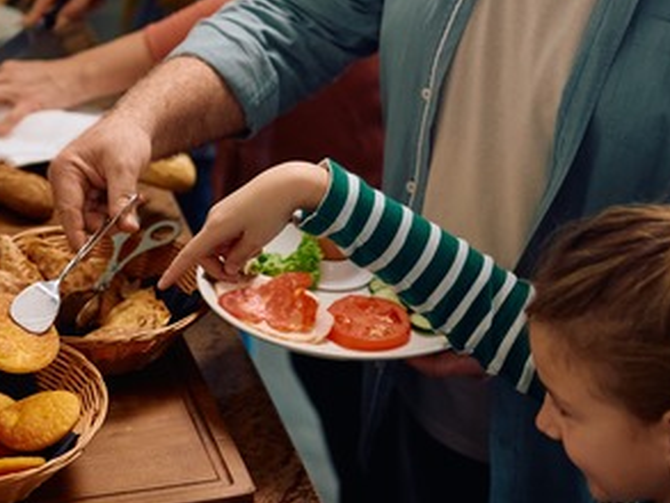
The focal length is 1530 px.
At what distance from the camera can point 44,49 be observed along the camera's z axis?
8.25 feet

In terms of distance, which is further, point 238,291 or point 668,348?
point 238,291

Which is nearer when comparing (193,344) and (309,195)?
(309,195)

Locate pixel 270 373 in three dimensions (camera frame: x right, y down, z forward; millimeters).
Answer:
(-161, 303, 3819)

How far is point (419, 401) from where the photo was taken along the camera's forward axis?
200 cm

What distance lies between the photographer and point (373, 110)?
7.87 ft

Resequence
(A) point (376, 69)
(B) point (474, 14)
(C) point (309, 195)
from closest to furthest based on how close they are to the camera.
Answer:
(C) point (309, 195) → (B) point (474, 14) → (A) point (376, 69)

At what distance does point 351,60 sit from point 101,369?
637mm

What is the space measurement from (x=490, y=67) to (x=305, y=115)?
26.6 inches

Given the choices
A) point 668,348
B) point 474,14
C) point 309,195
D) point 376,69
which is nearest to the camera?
point 668,348

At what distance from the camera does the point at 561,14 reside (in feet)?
5.55

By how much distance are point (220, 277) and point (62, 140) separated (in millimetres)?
591

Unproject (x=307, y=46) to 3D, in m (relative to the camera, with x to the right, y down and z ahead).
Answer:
(-0.04, -0.26, 1.95)

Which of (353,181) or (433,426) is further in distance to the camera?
(433,426)

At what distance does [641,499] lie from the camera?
1350mm

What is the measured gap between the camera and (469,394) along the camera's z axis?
6.30 ft

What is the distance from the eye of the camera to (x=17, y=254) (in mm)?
1688

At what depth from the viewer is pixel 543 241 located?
1.73m

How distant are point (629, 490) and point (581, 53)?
513 millimetres

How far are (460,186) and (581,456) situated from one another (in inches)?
21.5

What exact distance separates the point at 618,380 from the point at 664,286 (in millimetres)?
87

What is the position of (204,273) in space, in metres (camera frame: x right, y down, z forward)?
(-0.14, 0.02, 1.64)

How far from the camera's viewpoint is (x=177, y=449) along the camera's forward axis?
1.52m
